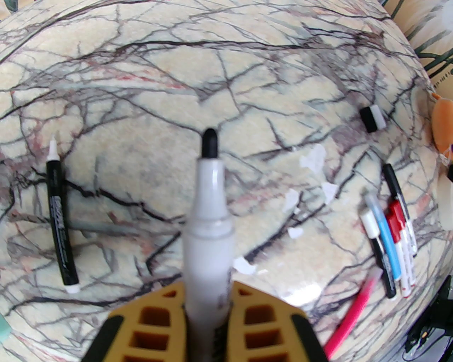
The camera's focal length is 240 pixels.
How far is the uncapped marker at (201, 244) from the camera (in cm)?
6.1
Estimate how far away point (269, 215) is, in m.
0.196
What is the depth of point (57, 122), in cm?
18.5
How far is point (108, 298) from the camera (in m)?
0.164
